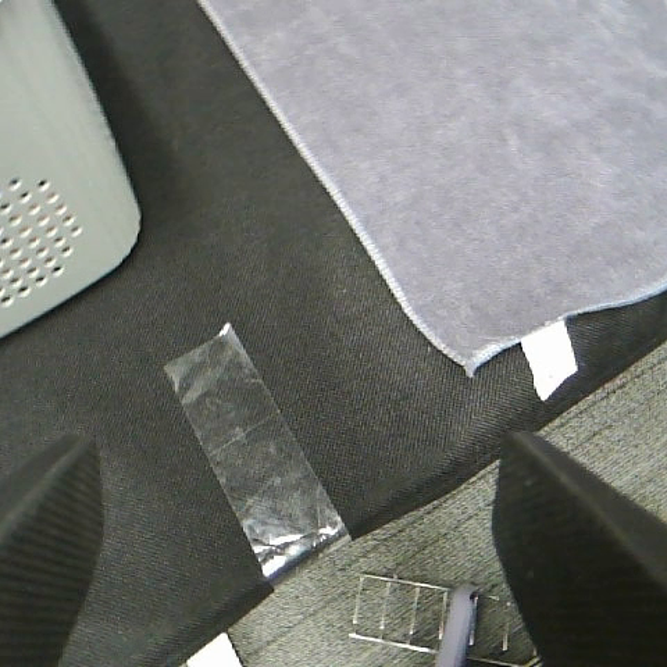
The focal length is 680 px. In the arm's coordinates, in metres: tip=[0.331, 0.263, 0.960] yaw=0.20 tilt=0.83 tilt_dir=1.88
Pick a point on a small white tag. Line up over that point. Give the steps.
Small white tag: pixel (548, 350)
Spot straight below the gripper: (359, 623)
Gap right in the image ≈ 0.111 m
Gap up in the image ≈ 0.116 m
Image right, in the arm's axes = (cos(yaw), sin(yaw)) = (cos(0.20), sin(0.20)) = (0.980, 0.199)
Image up, in the arm's axes = (-sin(yaw), cos(yaw)) = (-0.199, 0.980)
Move = gap right × image right + gap up × image up = 0.111 × (0.980, 0.199) + 0.116 × (-0.199, 0.980) = (0.086, 0.136) m
Goal = tip + move = (0.331, 0.263) + (0.086, 0.136) = (0.417, 0.399) m
Length of the move = √(0.086² + 0.136²) = 0.161 m
Lined up before moving (within 0.02 m)? 0.161 ≥ 0.02, so no
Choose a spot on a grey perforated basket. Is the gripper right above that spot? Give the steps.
Grey perforated basket: pixel (36, 218)
Spot straight below the gripper: (359, 623)
Gap right in the image ≈ -0.147 m
Gap up in the image ≈ 0.165 m
Image right, in the arm's axes = (cos(yaw), sin(yaw)) = (cos(0.20), sin(0.20)) = (0.980, 0.199)
Image up, in the arm's axes = (-sin(yaw), cos(yaw)) = (-0.199, 0.980)
Move = gap right × image right + gap up × image up = -0.147 × (0.980, 0.199) + 0.165 × (-0.199, 0.980) = (-0.177, 0.132) m
Goal = tip + move = (0.331, 0.263) + (-0.177, 0.132) = (0.154, 0.395) m
Length of the move = √((-0.177)² + 0.132²) = 0.221 m
Lined up (within 0.02 m)? 0.221 ≥ 0.02, so no
